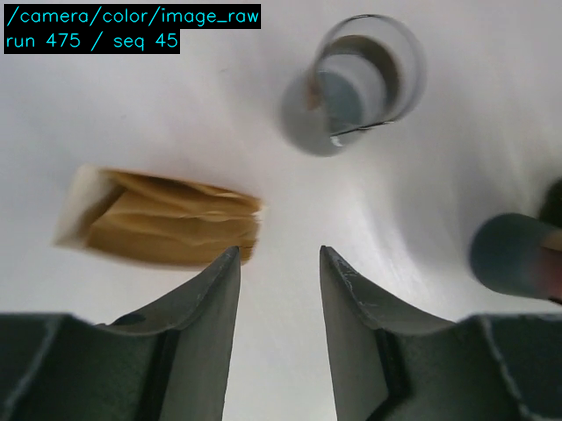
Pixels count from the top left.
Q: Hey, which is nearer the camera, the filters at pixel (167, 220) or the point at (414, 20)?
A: The filters at pixel (167, 220)
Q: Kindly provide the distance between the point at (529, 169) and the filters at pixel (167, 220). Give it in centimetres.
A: About 39 cm
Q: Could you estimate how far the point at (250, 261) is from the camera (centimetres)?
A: About 35 cm
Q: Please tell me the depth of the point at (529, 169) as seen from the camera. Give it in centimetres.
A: About 38 cm
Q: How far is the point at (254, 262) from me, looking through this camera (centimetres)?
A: About 35 cm
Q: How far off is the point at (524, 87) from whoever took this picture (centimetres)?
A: About 37 cm
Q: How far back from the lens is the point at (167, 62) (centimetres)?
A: About 32 cm
